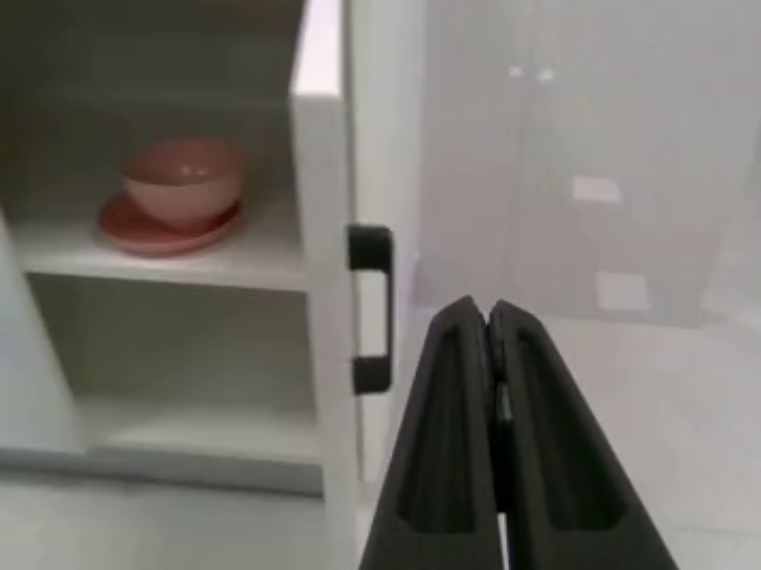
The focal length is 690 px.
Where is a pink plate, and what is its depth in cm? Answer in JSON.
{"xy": [136, 234], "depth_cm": 77.2}
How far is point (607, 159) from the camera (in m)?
1.21
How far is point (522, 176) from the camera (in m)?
1.23
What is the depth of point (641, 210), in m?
1.27
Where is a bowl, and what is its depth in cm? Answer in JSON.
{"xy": [179, 189], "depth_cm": 73.9}
